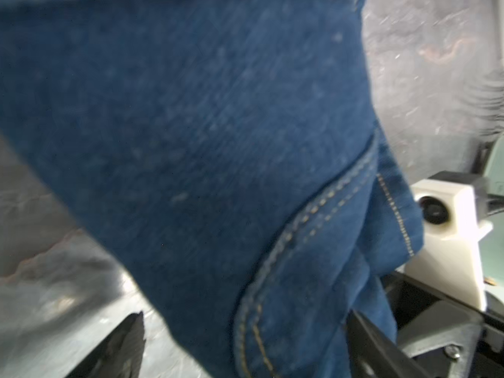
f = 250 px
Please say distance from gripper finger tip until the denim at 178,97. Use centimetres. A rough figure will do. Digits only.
8
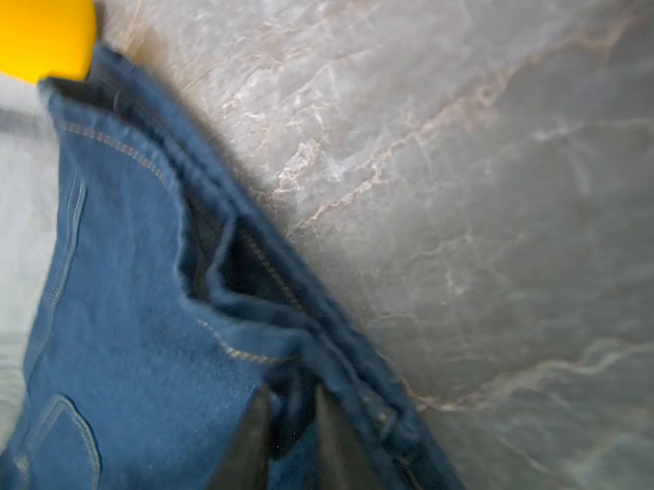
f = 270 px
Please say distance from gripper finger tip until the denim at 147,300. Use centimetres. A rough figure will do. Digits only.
9
